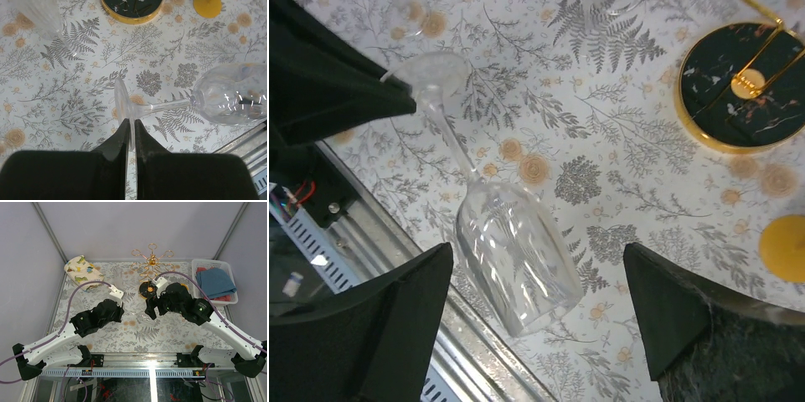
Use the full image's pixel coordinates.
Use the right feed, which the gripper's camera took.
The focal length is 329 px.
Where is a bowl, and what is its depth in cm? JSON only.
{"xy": [516, 260], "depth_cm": 19.2}
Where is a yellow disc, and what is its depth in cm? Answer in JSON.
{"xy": [784, 247], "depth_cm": 36.8}
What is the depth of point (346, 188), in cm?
45.1
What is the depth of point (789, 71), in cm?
36.6
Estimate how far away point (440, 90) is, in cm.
22.6
